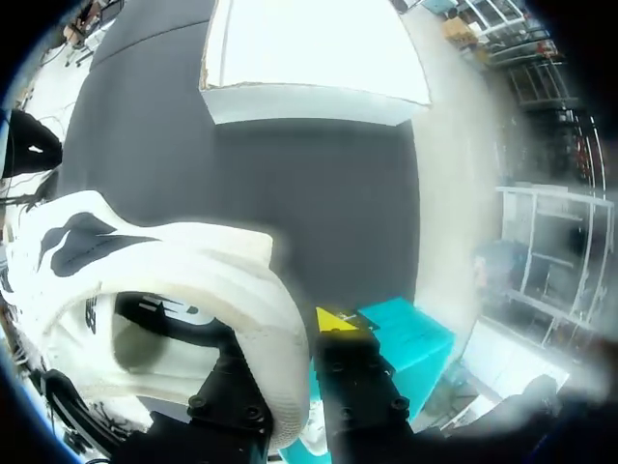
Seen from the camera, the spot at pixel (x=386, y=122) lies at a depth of 281 millimeters.
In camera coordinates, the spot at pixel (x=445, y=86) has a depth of 229 millimeters.
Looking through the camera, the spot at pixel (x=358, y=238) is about 313 millimeters away.
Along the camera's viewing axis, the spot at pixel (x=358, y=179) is 298 millimeters out.
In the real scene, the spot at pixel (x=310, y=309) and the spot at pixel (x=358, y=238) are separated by 138 millimeters, point to point.
